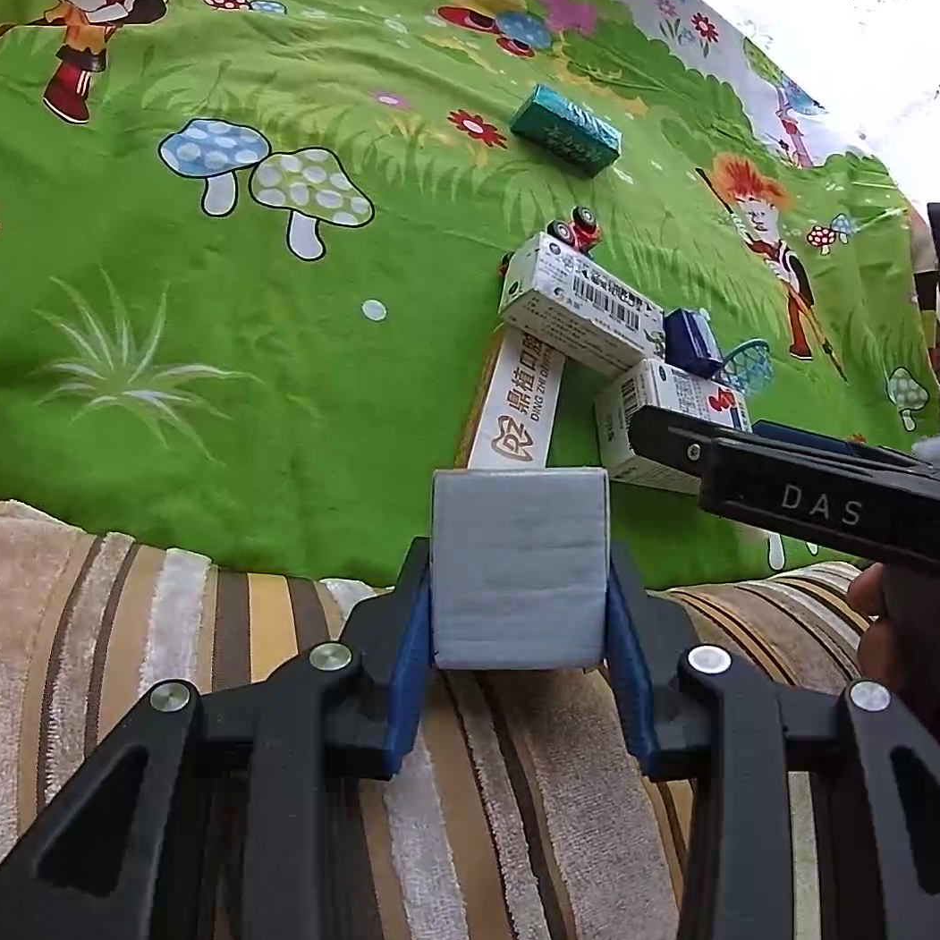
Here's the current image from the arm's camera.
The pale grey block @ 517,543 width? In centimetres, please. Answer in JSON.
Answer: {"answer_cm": 3.4}
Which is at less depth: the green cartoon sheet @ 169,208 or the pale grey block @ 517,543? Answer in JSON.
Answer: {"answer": "pale grey block"}
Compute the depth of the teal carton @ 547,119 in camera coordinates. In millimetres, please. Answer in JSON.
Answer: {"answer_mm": 320}
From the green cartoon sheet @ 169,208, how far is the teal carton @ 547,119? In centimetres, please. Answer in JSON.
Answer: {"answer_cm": 24.1}
